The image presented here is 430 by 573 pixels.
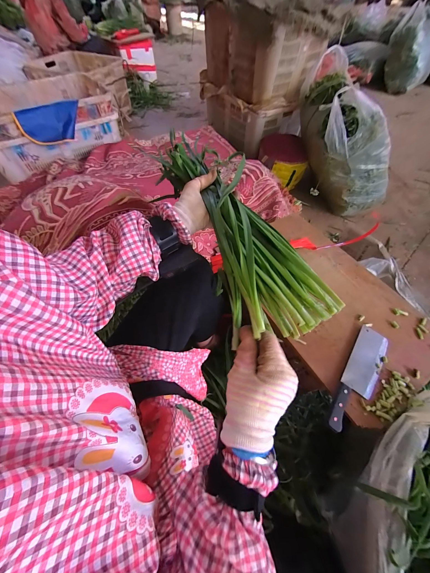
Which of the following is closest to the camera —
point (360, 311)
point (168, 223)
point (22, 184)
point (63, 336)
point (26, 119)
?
point (63, 336)

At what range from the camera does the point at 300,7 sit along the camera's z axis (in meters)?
0.914

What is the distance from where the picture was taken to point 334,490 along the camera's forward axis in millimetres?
476

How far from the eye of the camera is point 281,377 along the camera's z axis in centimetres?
22.4

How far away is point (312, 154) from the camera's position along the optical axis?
3.687 feet

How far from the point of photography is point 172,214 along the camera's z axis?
336 millimetres

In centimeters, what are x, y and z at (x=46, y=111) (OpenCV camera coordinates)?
(-74.2, -76.8, 94.4)

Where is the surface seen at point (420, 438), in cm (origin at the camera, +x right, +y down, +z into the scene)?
(38.3, 28.3, 40.1)

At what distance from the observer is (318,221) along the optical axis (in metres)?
1.217

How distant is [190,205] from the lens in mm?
365

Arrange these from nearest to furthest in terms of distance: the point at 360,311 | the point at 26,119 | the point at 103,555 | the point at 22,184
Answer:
the point at 103,555 → the point at 360,311 → the point at 26,119 → the point at 22,184

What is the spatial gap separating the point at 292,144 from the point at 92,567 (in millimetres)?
1683

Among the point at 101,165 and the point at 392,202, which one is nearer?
the point at 101,165

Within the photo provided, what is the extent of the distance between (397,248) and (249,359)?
1.283 meters

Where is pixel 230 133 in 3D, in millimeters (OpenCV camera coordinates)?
(102, -1026, 1443)

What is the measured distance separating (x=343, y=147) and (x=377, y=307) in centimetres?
75.7

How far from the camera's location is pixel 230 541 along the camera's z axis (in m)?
0.181

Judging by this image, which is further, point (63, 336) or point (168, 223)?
point (168, 223)

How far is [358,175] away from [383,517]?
3.918ft

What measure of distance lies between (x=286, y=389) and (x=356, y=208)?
51.02 inches

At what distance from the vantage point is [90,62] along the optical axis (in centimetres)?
167.2

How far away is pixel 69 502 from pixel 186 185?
41.5cm

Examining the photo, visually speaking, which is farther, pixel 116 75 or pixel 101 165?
pixel 116 75
